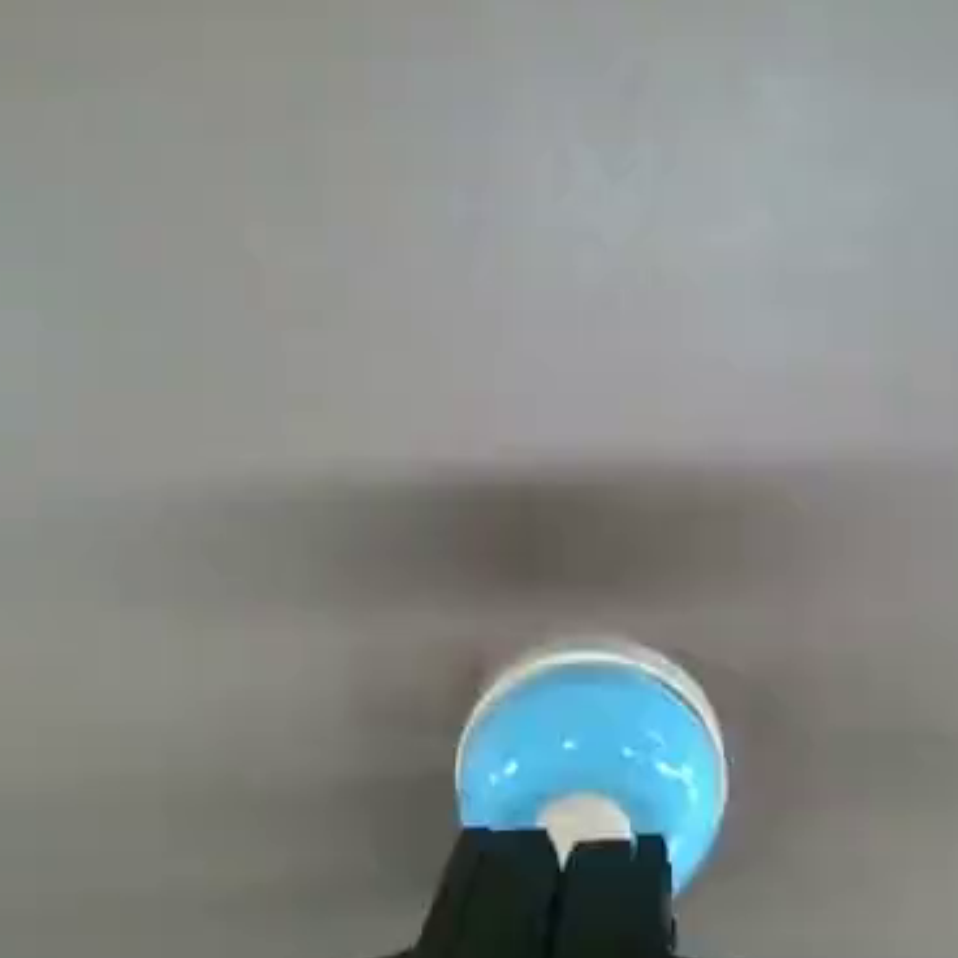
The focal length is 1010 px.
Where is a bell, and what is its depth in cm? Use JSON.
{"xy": [592, 761], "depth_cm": 20.6}
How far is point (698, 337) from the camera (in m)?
0.22
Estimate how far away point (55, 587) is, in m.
0.23
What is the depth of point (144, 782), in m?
0.24
